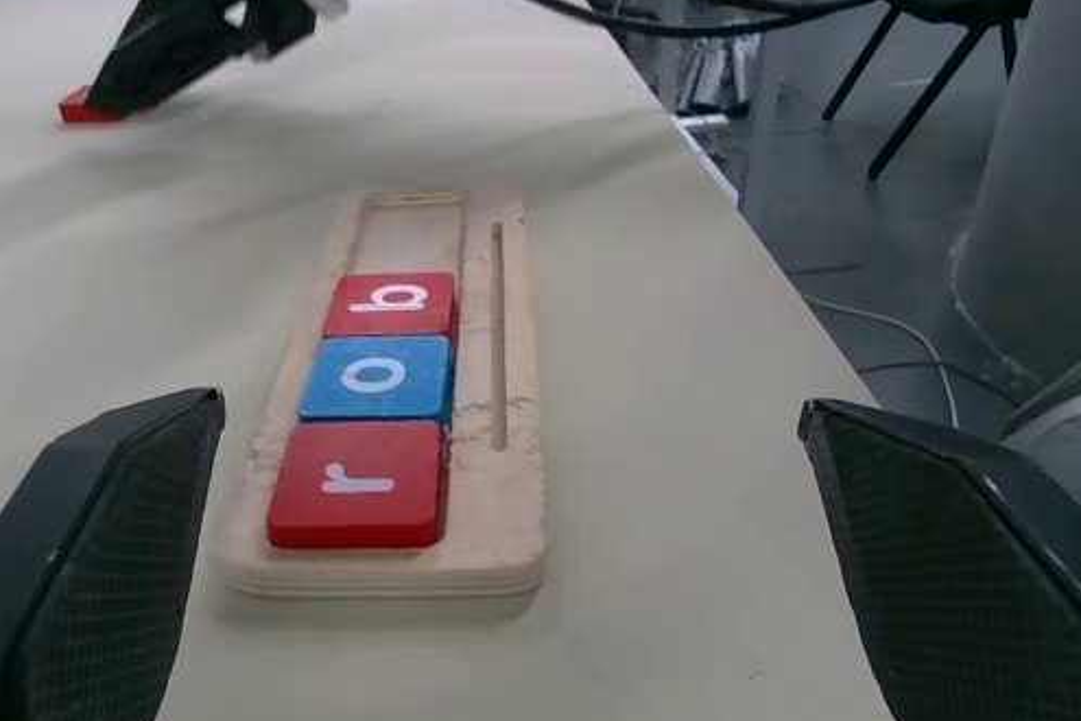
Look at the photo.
(1) What distance is there between the red tile at <361, 486> and the blue tile at <381, 376>? Tell me briefly.
Solution: 3.5cm
(2) closest to cam between the blue tile at <381, 376> and the wooden tray at <468, 234>? Tell me briefly.
Solution: The blue tile is closest.
(3) Please tell me the depth of the red tile at <361, 486> as seen from the camera. Tell me briefly.
Solution: I'd say 16.4cm.
(4) Not the length, the width: how wide is the red tile at <361, 486>? Tell me briefly.
Solution: 3.3cm or so.
